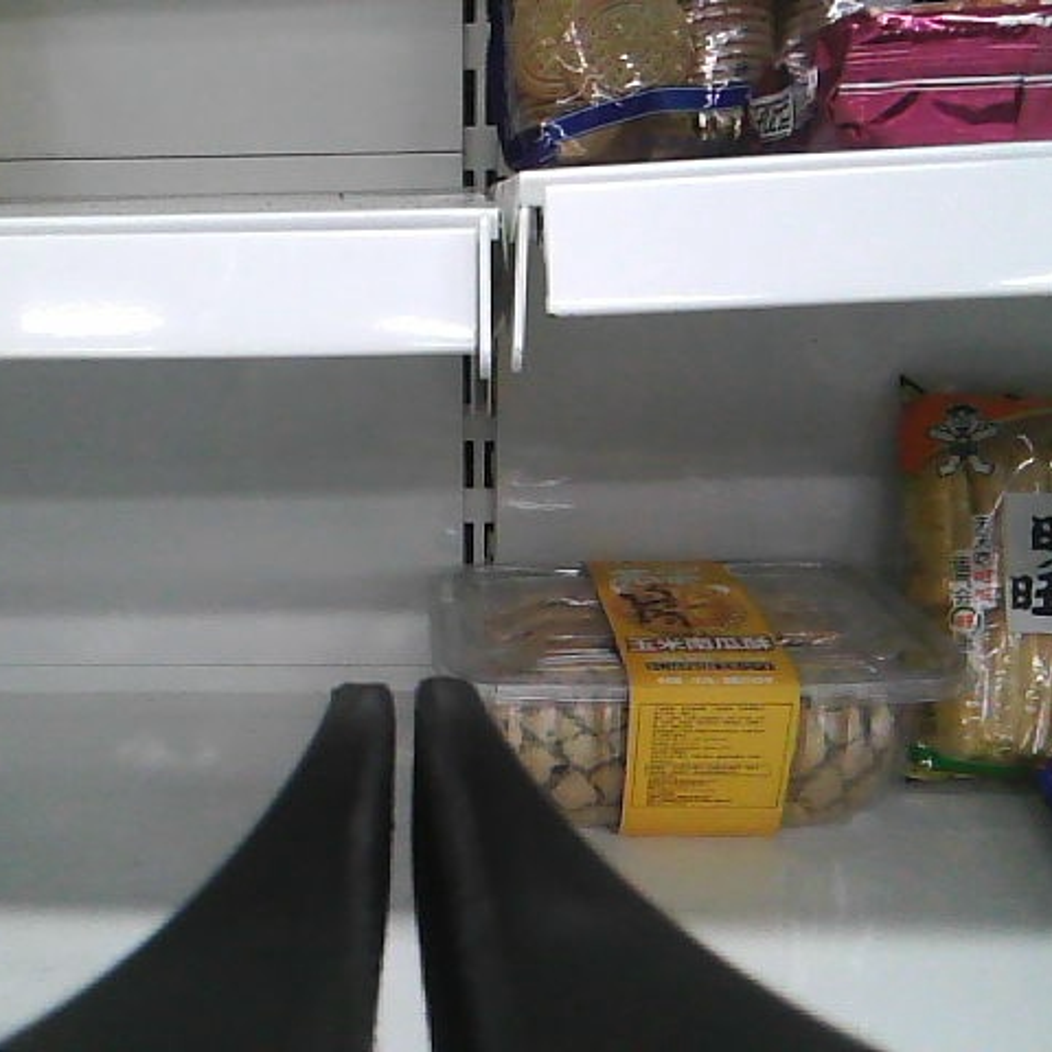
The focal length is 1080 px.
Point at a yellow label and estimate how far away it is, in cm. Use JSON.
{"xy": [682, 691], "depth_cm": 46.8}
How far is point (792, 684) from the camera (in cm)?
46.5
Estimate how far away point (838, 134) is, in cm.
32.6
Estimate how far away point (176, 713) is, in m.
0.647
